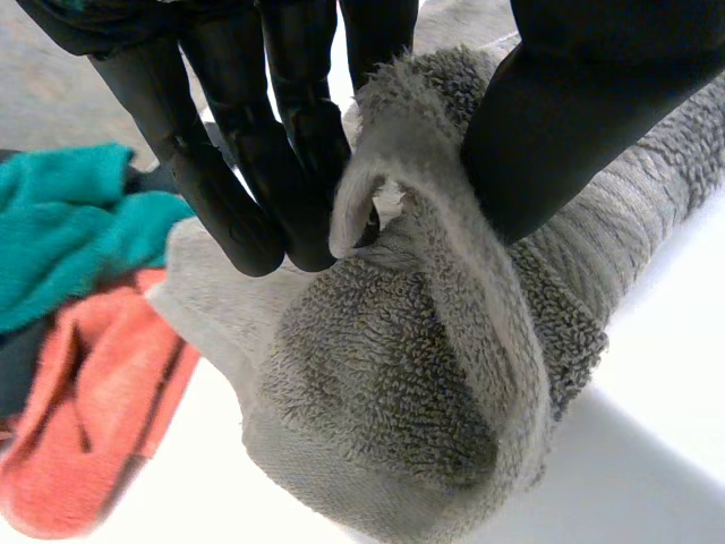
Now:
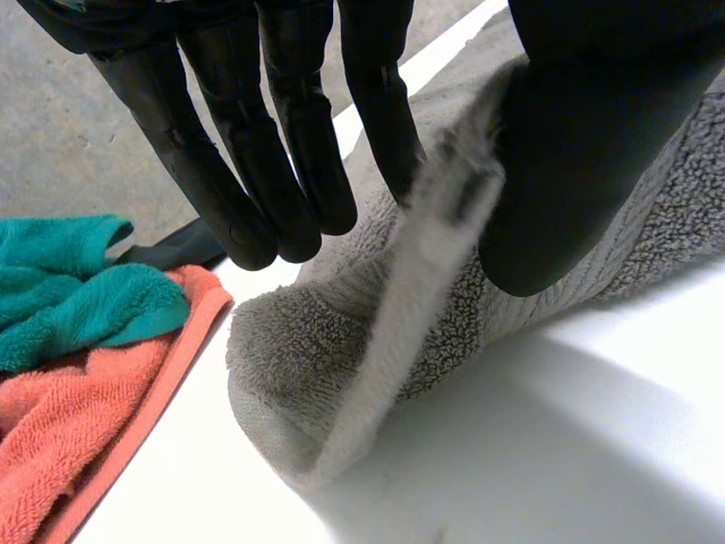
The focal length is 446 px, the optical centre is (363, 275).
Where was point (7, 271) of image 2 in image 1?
[43, 209]
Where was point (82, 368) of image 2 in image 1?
[134, 288]
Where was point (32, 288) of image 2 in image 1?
[68, 221]
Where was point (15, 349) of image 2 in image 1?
[81, 277]
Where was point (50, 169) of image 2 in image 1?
[17, 89]
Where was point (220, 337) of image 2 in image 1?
hidden
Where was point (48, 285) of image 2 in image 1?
[81, 217]
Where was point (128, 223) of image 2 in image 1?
[131, 151]
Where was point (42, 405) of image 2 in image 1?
[121, 320]
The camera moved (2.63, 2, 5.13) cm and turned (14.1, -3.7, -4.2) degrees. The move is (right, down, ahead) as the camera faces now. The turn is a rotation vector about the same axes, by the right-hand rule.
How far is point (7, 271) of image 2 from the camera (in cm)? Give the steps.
In image 1: (43, 209)
Lens distortion: small
Without the rotation = (43, 209) rotated by (-14.1, 3.7, 4.2) degrees = (90, 299)
Disparity in x = 90 − 7 = 83 px
Pixels from centre = 90 − 363 = -273 px
Depth = (focal length × move right − pixels from centre × move ahead) / disparity = (446 × 2.63 − (-273) × 5.13) / 83 = (1172.98 − (-1400.49)) / 83 = 2573.47 / 83 = 31.0 cm
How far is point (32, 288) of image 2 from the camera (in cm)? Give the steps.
In image 1: (68, 221)
Lens distortion: small
Without the rotation = (68, 221) rotated by (-14.1, 3.7, 4.2) degrees = (110, 312)
Disparity in x = 110 − 32 = 78 px
Pixels from centre = 110 − 363 = -253 px
Depth = (focal length × move right − pixels from centre × move ahead) / disparity = (446 × 2.63 − (-253) × 5.13) / 78 = (1172.98 − (-1297.89)) / 78 = 2470.87 / 78 = 31.7 cm
